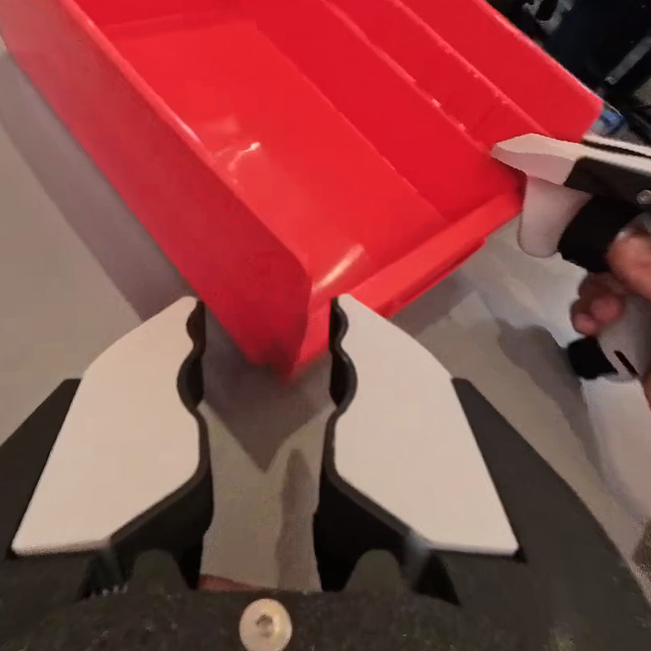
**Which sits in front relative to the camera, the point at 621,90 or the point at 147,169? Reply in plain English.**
Weighing the point at 621,90 against the point at 147,169 for camera distance, the nearer is the point at 147,169.

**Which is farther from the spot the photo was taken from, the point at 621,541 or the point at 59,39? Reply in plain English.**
Of the point at 621,541 and the point at 59,39, the camera is farther from the point at 621,541.

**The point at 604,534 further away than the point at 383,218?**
No.

